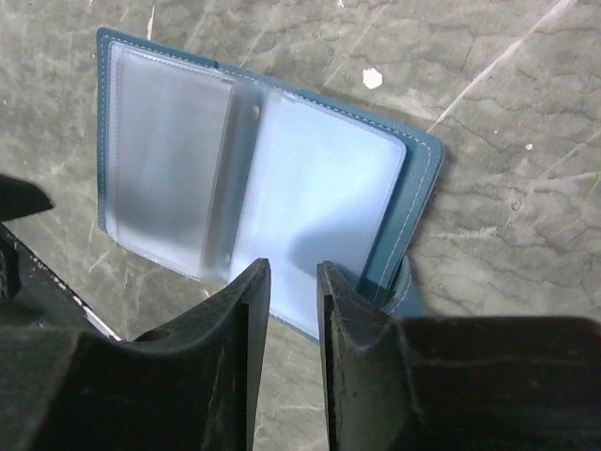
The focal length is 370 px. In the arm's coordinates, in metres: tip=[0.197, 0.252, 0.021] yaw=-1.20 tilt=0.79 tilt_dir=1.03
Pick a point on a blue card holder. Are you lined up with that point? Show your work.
Blue card holder: pixel (230, 166)
Going straight down, the gripper lands at: (310, 257)
Gap right in the picture ≈ -0.036 m
Gap up in the picture ≈ 0.037 m
Picture right, in the arm's axes = (cos(yaw), sin(yaw)) = (cos(-1.20), sin(-1.20)) = (0.362, -0.932)
Picture up, in the arm's axes = (-sin(yaw), cos(yaw)) = (0.932, 0.362)
Move = gap right · picture right + gap up · picture up = -0.036 · (0.362, -0.932) + 0.037 · (0.932, 0.362) = (0.021, 0.047) m
Target = tip + move = (0.197, 0.252) + (0.021, 0.047) = (0.218, 0.299) m
Length of the move = √(0.021² + 0.047²) = 0.051 m
Lined up (within 0.02 m)? 0.051 ≥ 0.02, so no
